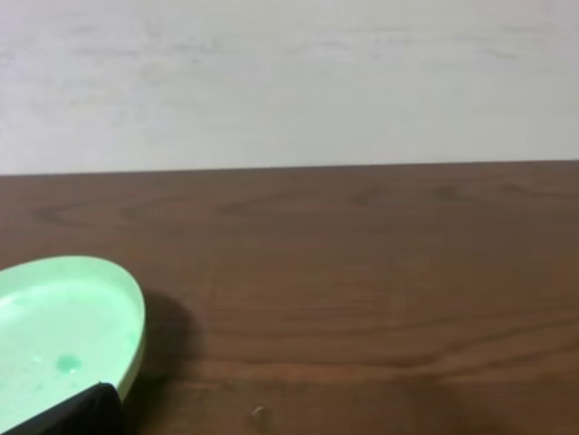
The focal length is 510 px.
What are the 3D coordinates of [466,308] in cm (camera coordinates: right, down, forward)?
(13.2, 6.8, 36.1)

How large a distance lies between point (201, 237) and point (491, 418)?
0.31 meters

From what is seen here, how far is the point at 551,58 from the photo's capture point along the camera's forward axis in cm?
52.3

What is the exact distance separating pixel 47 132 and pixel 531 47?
1.814 feet

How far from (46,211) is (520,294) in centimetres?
47.6

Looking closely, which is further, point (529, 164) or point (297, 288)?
point (529, 164)

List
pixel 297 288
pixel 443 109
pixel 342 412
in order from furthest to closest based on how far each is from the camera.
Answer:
1. pixel 443 109
2. pixel 297 288
3. pixel 342 412

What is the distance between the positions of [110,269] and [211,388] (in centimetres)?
10.7

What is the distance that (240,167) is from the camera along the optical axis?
630 mm

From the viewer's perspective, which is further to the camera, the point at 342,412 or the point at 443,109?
the point at 443,109

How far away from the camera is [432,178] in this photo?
55.8 centimetres

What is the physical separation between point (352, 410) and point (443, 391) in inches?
2.24

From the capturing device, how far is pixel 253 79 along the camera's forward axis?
576mm

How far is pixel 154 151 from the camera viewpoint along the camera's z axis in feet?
2.08

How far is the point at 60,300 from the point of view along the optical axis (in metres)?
0.38

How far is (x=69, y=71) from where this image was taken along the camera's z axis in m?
0.60

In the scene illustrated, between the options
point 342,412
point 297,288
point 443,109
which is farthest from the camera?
point 443,109

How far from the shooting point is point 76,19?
0.57m

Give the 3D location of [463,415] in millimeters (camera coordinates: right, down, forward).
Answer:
(101, 115, 280)

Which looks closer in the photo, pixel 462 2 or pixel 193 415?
pixel 193 415

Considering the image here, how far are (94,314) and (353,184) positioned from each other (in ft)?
1.00

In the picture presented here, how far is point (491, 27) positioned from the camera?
517 millimetres

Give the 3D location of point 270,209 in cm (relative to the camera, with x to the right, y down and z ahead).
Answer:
(-1.7, -0.7, 52.9)
